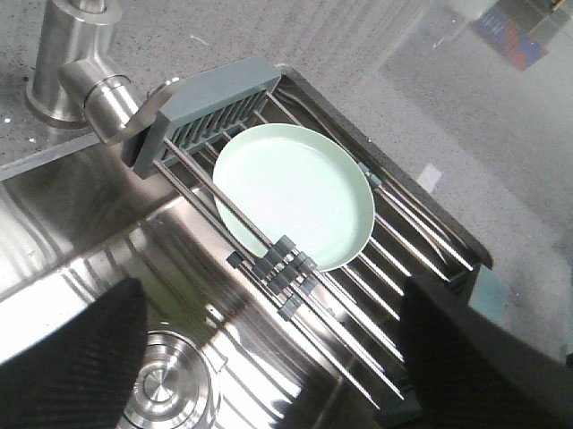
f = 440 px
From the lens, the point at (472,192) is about 59.5 centimeters away.
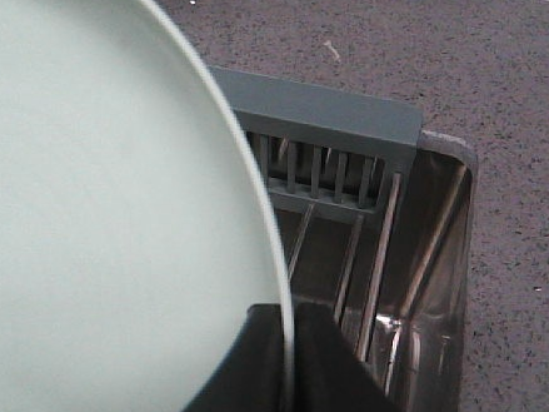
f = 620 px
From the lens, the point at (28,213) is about 15.4 centimeters away.
